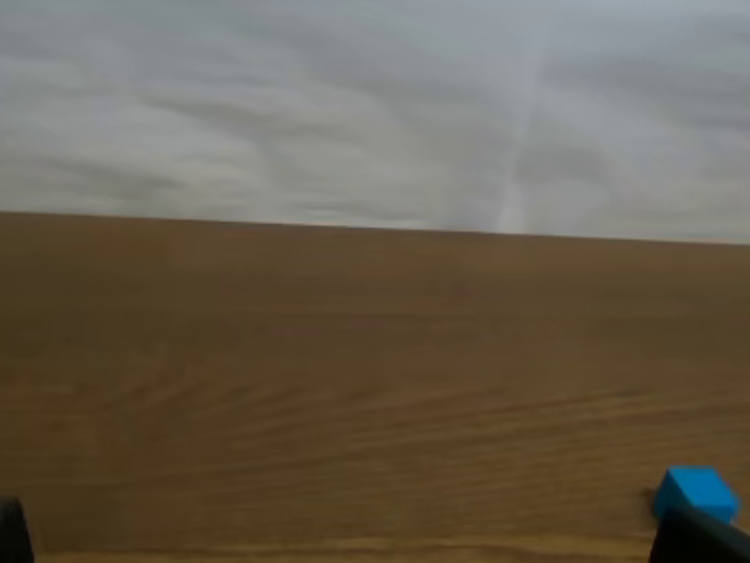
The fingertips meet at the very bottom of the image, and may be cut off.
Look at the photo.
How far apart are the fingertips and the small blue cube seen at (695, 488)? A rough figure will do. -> 12 inches
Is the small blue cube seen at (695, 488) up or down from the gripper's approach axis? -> down
